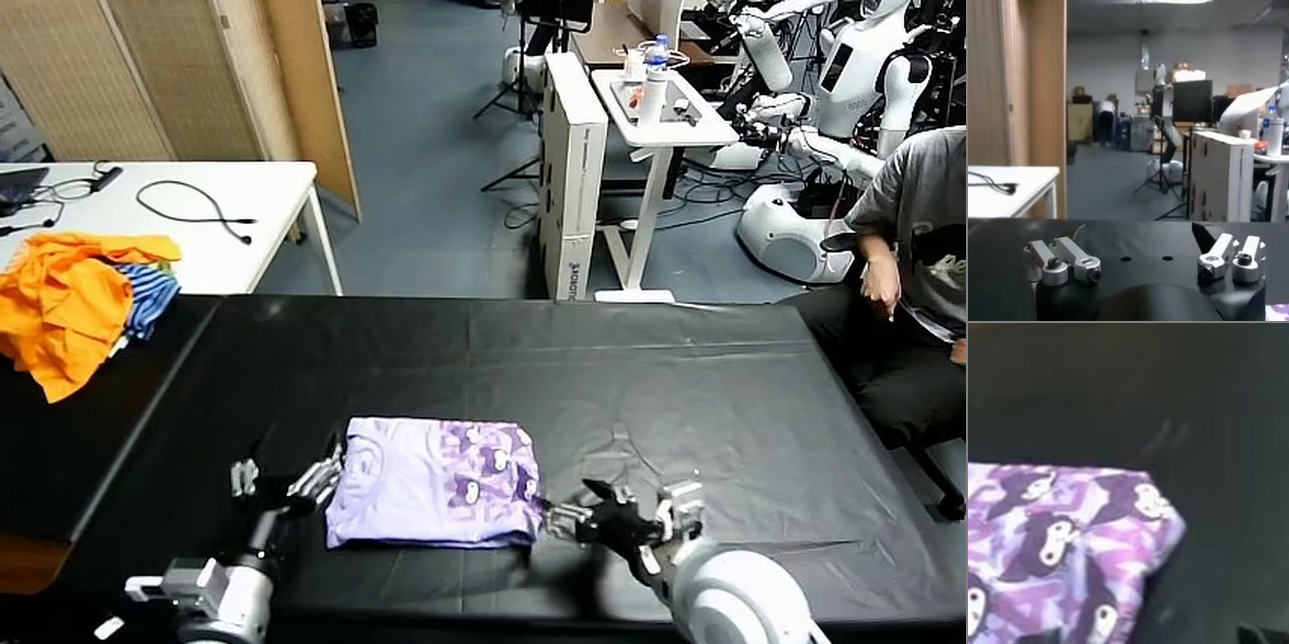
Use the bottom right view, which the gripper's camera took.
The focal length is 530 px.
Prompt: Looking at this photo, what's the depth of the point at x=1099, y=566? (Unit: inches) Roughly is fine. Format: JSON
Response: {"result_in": 10}

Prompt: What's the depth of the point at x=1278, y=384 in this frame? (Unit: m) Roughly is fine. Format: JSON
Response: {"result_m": 0.41}

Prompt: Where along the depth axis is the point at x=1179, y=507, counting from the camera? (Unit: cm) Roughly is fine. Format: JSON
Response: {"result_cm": 34}

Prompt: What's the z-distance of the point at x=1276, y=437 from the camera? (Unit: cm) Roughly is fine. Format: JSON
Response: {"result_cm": 36}

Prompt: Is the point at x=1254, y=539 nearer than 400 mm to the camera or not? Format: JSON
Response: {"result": true}

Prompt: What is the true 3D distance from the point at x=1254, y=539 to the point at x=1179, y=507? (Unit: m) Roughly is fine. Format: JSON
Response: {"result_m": 0.06}

